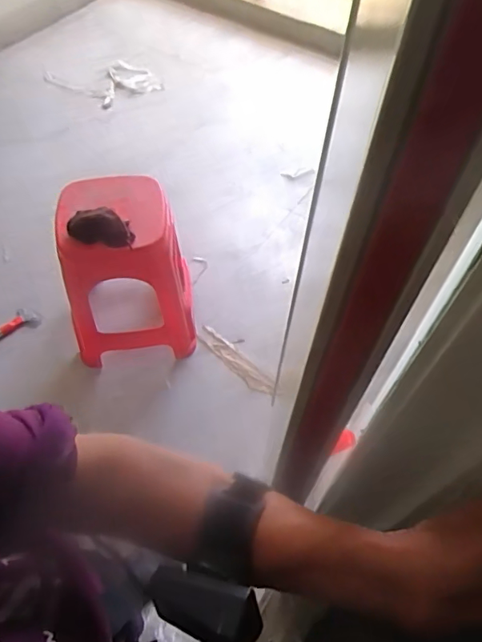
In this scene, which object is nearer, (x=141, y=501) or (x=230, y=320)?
(x=141, y=501)

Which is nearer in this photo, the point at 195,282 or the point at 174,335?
the point at 174,335

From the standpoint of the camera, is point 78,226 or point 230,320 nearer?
point 78,226

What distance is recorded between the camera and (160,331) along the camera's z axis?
1.41m

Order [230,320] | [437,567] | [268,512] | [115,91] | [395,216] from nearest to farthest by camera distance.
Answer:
[395,216] → [437,567] → [268,512] → [230,320] → [115,91]

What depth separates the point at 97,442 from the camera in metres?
0.35

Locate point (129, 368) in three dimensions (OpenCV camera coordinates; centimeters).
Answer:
(-33.9, 14.5, 151.7)

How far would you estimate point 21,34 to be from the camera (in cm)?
234.9

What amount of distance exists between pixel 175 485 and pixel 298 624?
0.82 meters

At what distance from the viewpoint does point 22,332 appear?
151.8 centimetres

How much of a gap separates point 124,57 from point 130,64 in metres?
0.10

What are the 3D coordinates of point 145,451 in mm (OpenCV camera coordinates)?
(-68, 93, 353)

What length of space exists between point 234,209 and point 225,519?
1607mm

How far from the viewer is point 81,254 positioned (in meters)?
1.19

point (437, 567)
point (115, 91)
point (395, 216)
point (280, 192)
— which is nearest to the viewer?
point (395, 216)

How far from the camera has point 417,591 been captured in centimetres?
27.2

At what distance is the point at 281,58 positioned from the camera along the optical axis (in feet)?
7.59

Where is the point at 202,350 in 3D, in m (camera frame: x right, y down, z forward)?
(-0.119, 0.089, 1.528)

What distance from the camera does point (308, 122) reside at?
2.09 m

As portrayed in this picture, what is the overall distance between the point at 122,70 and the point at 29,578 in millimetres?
2307

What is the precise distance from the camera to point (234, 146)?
2.04 metres

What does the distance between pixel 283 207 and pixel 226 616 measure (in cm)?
167.9

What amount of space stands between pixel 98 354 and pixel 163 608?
46.20 inches
